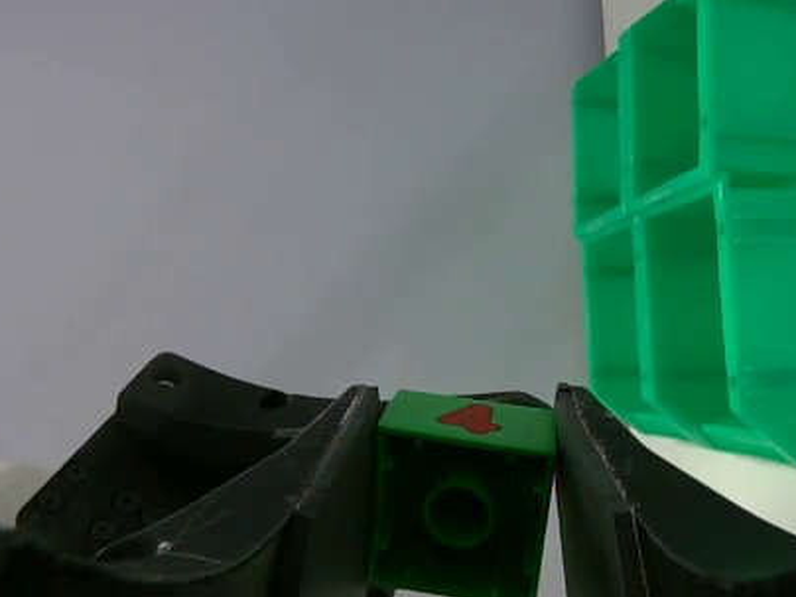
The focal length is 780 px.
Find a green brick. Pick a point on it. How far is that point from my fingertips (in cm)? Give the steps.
Where the fingertips would meet: pixel (466, 403), depth ≈ 14.9 cm
Green brick: pixel (465, 465), depth ≈ 13.4 cm
Forward = object depth − fingertip depth = 13.4 − 14.9 = -1.5 cm
Right of the fingertips ≈ 0.0 cm
Down from the fingertips ≈ 0.9 cm
Straight-line distance = √(forward² + right² + down²) = √((-1.5)² + 0.0² + 0.9²) = 1.7 cm
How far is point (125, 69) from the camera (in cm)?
75.4
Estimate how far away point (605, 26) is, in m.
0.818
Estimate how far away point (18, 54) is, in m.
0.738
